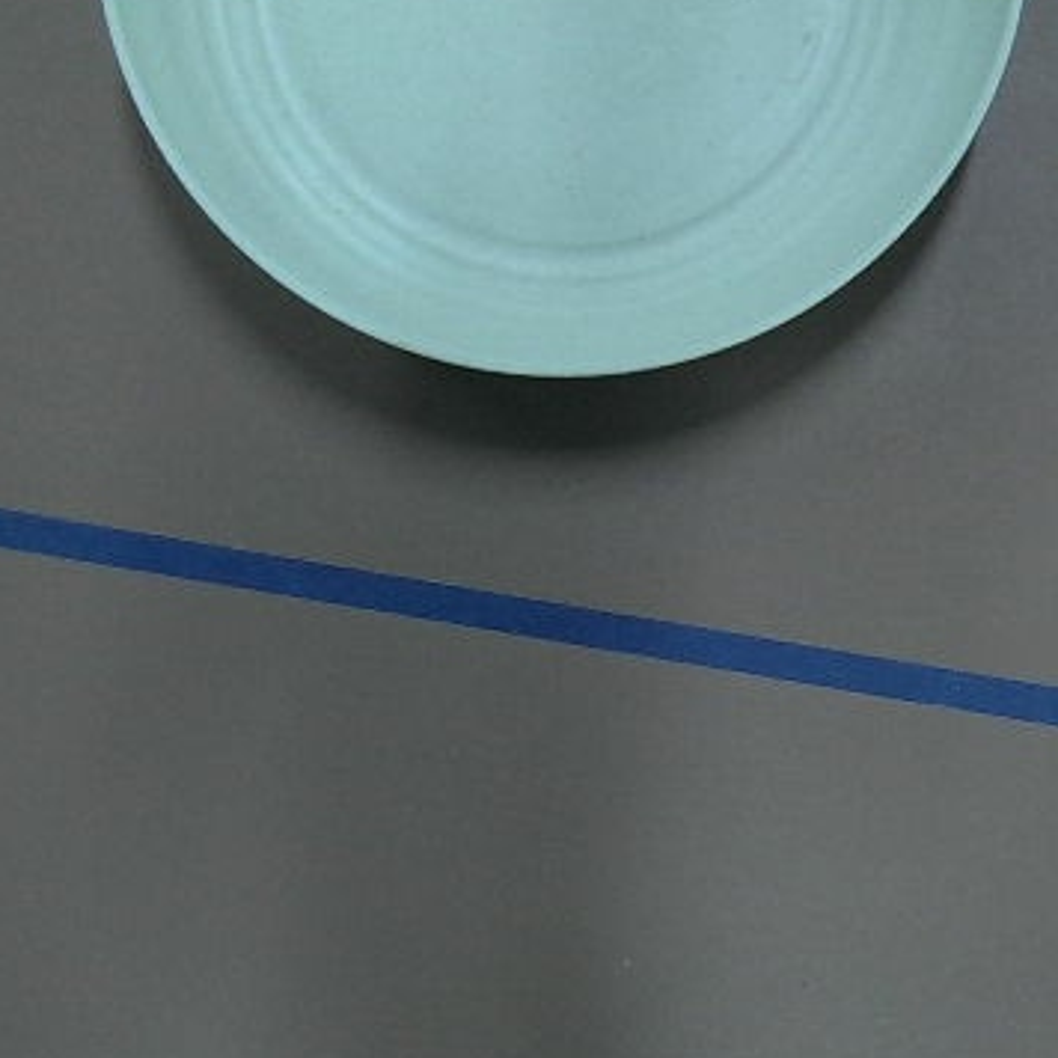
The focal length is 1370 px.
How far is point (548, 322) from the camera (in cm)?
34.6
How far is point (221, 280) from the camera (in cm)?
36.4
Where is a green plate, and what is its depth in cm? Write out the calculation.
Location: (527, 138)
Edge pixels: (158, 141), (967, 141)
Size in pixels = 967 - 158 = 809 px
Real size: about 19.7 cm
Depth = focal length * real size / size in pixels = 1370 * 19.7 / 809 = 33.4 cm
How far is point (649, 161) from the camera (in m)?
0.36
